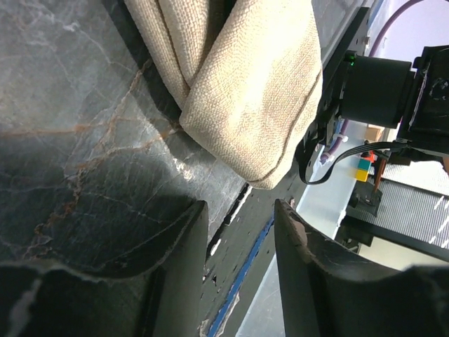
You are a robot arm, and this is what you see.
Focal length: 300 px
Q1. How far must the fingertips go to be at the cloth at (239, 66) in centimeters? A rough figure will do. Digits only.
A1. 7

